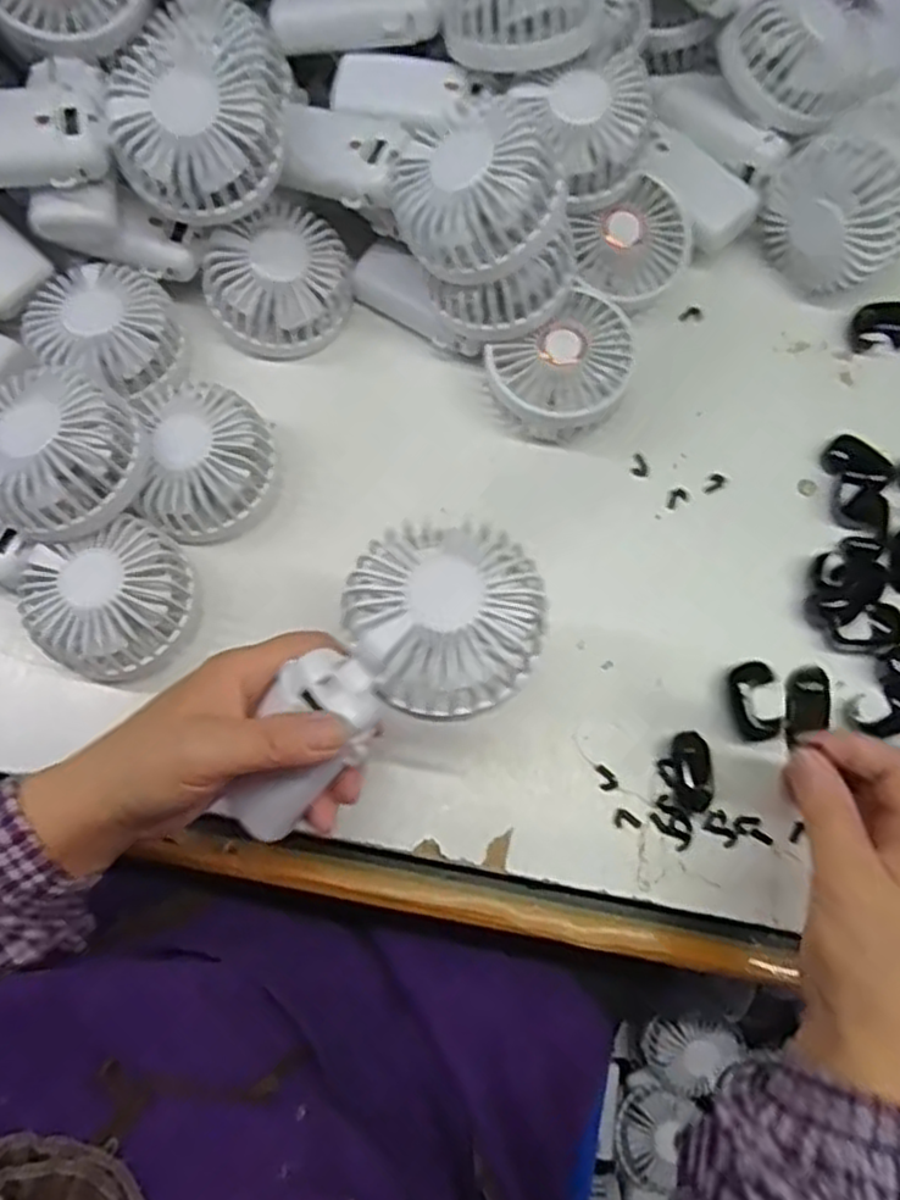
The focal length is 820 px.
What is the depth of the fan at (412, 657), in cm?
34.5
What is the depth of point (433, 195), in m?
0.418
